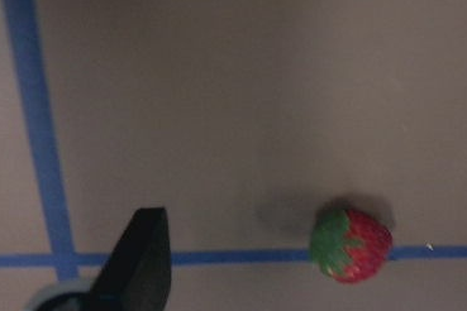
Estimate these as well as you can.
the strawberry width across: 31 mm
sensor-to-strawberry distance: 239 mm
